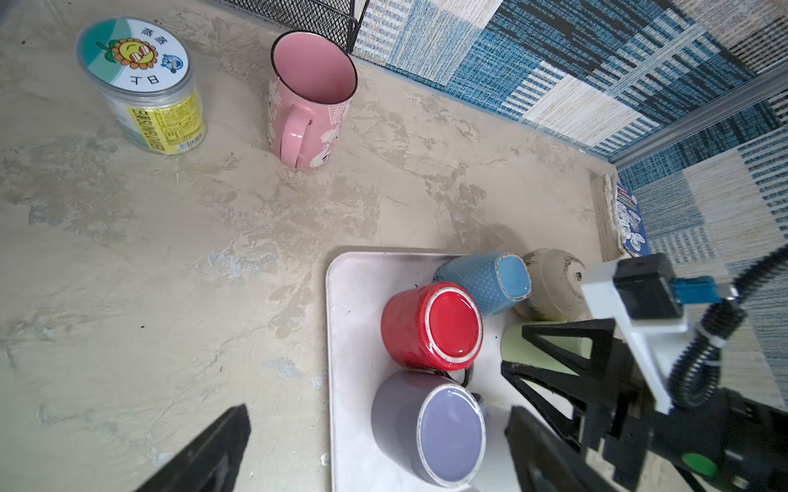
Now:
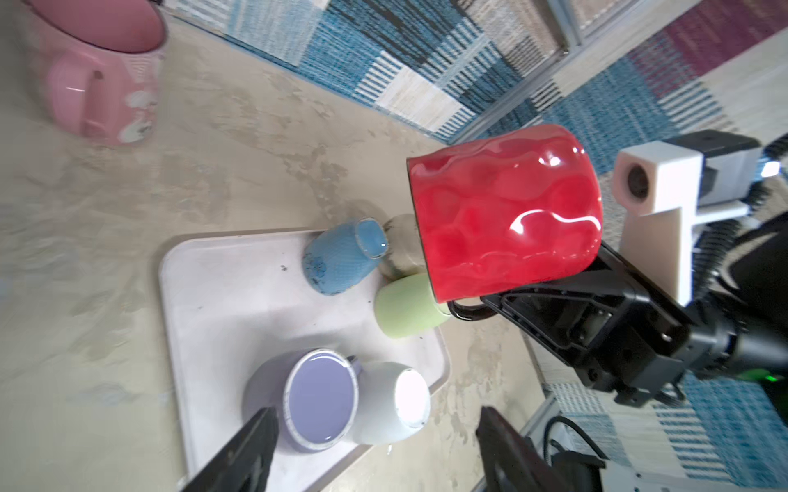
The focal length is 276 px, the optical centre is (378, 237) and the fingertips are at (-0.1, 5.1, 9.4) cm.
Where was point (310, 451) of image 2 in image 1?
[435, 483]
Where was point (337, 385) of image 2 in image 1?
[466, 427]
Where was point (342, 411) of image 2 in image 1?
[468, 455]
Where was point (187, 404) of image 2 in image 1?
[334, 392]
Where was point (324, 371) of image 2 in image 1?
[455, 409]
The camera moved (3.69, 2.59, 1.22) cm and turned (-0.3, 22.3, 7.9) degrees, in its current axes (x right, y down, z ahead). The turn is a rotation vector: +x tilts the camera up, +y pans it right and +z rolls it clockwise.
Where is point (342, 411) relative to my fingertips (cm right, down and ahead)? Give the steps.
Match in image 1: (468, 455)
Lens distortion: small
Without the rotation = (468, 455) rotated by (0.3, -22.3, -7.9) degrees = (384, 432)
Shift in x = 384 - 342 = 42 px
Pixels from centre = 384 - 378 = 6 px
Depth = (focal length * move right - pixels from centre * move ahead) / shift = (276 * 3.69 - 6 * 1.22) / 42 = (1018.44 - 7.32) / 42 = 1011.12 / 42 = 24.1 cm
Right of the camera ≈ -3.1 cm
Down from the camera ≈ 14.3 cm
Offset = (right, down, depth) - fingertips = (-3.1, 14.3, 24.1) - (-0.1, 5.1, 9.4) = (-3.0, 9.2, 14.7) cm
Between the fingers? no
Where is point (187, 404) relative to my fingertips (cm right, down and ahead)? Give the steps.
Match in image 1: (334, 392)
Lens distortion: small
Without the rotation = (334, 392) rotated by (0.3, -22.3, -7.9) degrees = (237, 424)
Shift in x = 237 - 187 = 50 px
Pixels from centre = 237 - 378 = -141 px
Depth = (focal length * move right - pixels from centre * move ahead) / shift = (276 * 3.69 - (-141) * 1.22) / 50 = (1018.44 - (-172.02)) / 50 = 1190.46 / 50 = 23.8 cm
Right of the camera ≈ -16.4 cm
Down from the camera ≈ 13.5 cm
Offset = (right, down, depth) - fingertips = (-16.4, 13.5, 23.8) - (-0.1, 5.1, 9.4) = (-16.3, 8.4, 14.4) cm
Between the fingers? no
